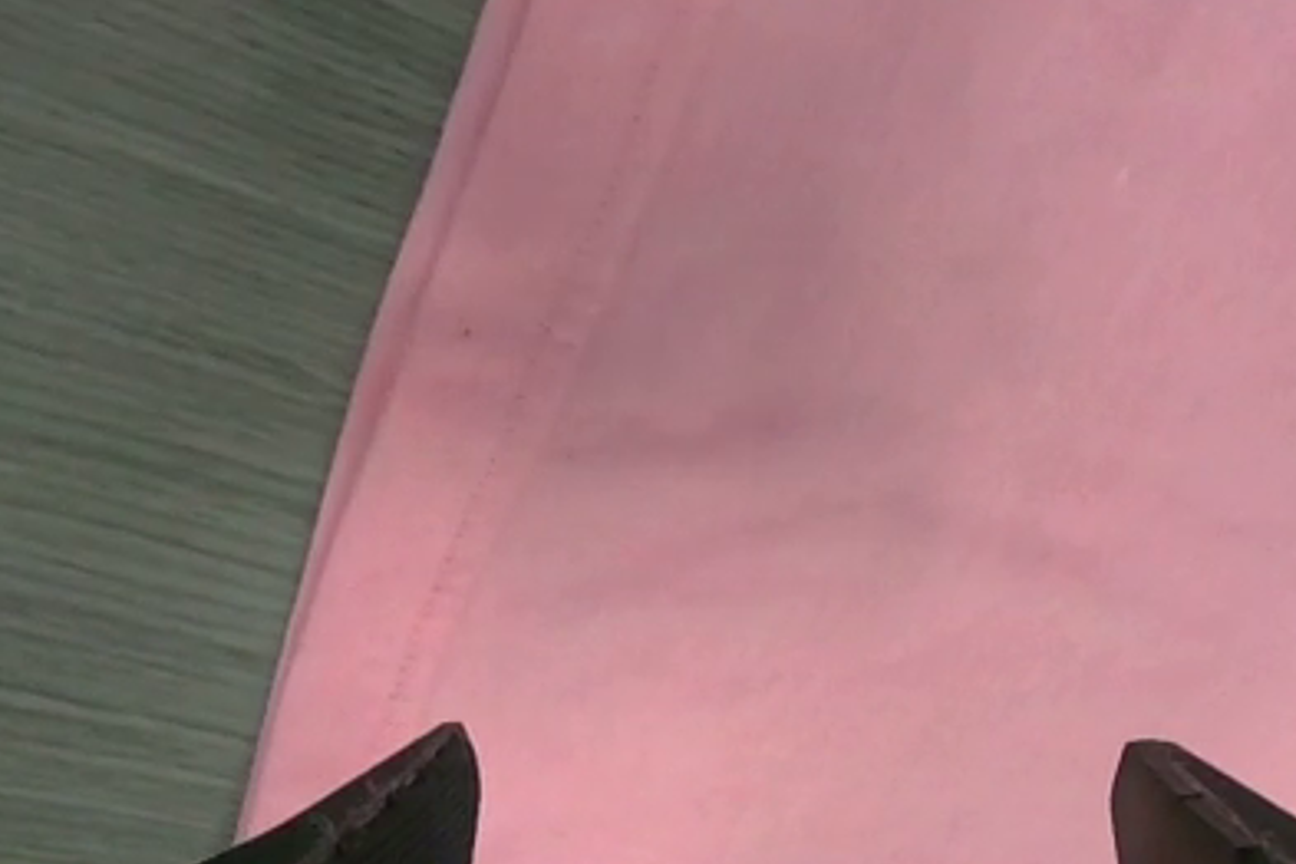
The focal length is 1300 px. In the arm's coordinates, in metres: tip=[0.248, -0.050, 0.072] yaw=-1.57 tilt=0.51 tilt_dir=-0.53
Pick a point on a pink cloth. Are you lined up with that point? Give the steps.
Pink cloth: pixel (1040, 278)
Spot straight below the gripper: (697, 543)
Gap right in the picture ≈ 0.055 m
Gap up in the picture ≈ 0.039 m
Picture right, in the arm's axes = (cos(yaw), sin(yaw)) = (cos(-1.57), sin(-1.57)) = (0.001, -1.000)
Picture up, in the arm's axes = (-sin(yaw), cos(yaw)) = (1.000, 0.001)
Move = gap right · picture right + gap up · picture up = 0.055 · (0.001, -1.000) + 0.039 · (1.000, 0.001) = (0.039, -0.055) m
Goal = tip + move = (0.248, -0.050) + (0.039, -0.055) = (0.287, -0.105) m
Distance to move = √(0.039² + (-0.055)²) = 0.067 m
Lined up (within 0.02 m)? 0.067 ≥ 0.02, so no
